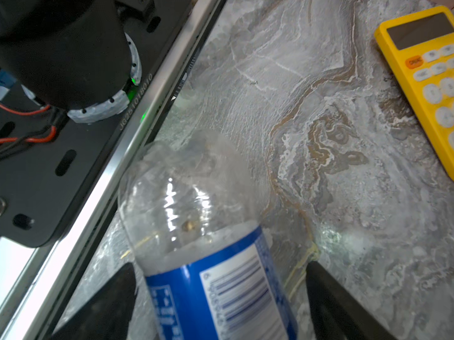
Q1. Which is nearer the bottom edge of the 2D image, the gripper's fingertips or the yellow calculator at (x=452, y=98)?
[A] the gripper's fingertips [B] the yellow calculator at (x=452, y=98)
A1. A

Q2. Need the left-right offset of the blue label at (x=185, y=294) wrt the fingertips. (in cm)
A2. Left 1.1 cm

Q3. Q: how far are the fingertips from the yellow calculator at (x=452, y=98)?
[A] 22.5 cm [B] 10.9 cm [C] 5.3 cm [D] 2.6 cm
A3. A

